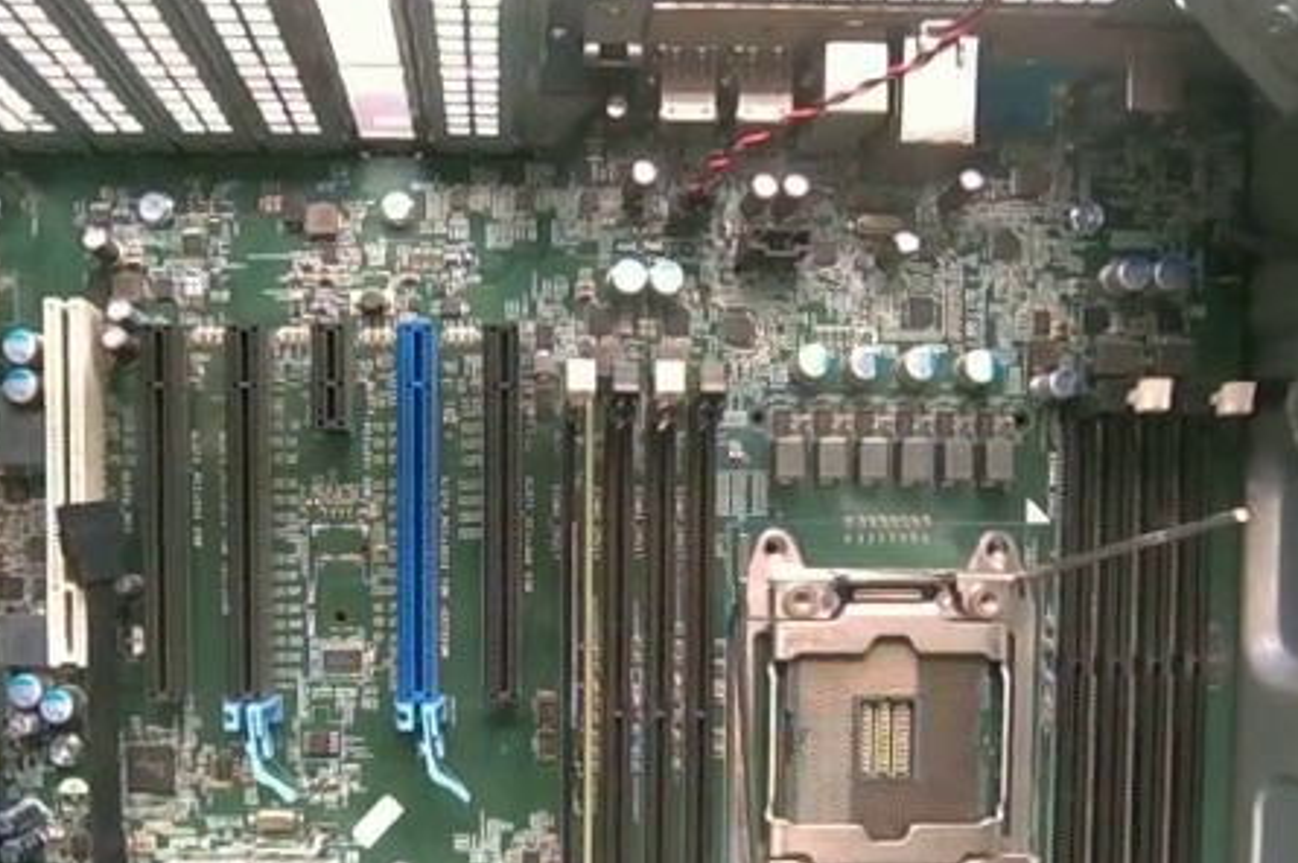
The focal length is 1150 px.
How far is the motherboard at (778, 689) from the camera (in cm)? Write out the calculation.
Physical size: about 30.9 cm
Edge pixels: (4, 747), (1225, 657)
Size in pixels = sqrt((1225 - 4)^2 + (747 - 657)^2) = 1224 px
Distance from the camera = focal length * physical size / size in pixels = 1150 * 30.9 / 1224 = 29.0 cm
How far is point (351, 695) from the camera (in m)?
0.285
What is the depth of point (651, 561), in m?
0.284
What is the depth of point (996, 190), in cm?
28.4
